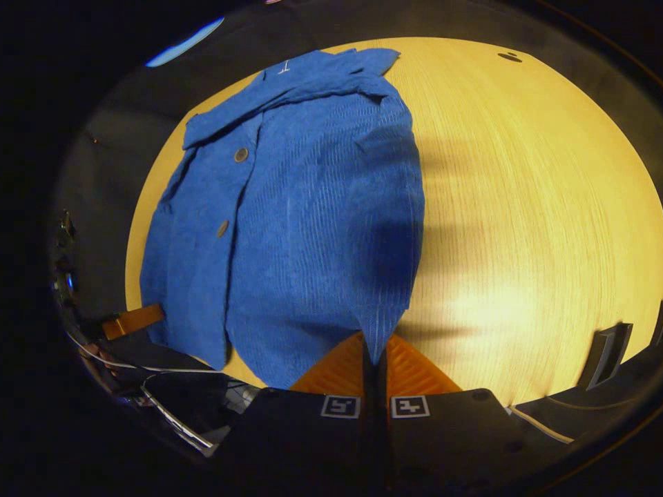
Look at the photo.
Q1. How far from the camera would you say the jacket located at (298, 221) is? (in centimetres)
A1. ~18.8 cm

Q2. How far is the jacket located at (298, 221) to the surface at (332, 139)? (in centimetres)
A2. ~10.4 cm

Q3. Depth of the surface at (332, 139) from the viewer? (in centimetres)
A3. ~20.2 cm

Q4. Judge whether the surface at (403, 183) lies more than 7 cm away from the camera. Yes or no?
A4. yes

